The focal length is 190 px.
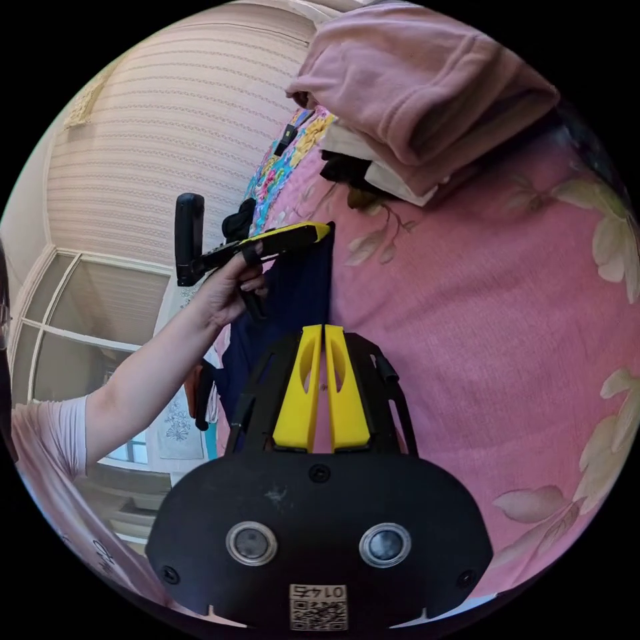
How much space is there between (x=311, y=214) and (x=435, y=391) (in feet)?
0.931

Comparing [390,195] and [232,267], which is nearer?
[390,195]

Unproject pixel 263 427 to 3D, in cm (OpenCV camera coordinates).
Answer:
(-2.1, 3.6, 6.1)

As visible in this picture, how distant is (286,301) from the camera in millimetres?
266

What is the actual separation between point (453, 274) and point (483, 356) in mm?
55

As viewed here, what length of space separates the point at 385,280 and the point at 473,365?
3.73 inches

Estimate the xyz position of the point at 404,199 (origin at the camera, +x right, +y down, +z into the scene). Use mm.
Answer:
(71, -111, 130)

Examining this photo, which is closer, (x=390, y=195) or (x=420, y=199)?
(x=420, y=199)

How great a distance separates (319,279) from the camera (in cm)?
21.6

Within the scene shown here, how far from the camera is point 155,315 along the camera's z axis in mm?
1349

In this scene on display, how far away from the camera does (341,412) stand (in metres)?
0.068

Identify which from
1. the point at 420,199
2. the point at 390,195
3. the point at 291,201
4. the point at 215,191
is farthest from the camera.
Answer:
the point at 215,191

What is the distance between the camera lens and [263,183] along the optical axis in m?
0.698

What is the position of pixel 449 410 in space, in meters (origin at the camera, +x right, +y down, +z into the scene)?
(0.078, 0.050, 0.092)

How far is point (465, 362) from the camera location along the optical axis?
0.089 meters

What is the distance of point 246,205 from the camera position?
0.695m

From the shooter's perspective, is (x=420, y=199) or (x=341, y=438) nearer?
(x=341, y=438)

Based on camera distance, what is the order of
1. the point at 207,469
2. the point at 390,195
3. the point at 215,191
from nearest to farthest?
1. the point at 207,469
2. the point at 390,195
3. the point at 215,191

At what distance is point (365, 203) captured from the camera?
0.560 ft

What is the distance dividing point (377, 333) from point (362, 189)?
0.146m

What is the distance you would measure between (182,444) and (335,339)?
59.26 inches

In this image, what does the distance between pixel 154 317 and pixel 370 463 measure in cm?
204.0

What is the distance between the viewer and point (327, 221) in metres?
0.229
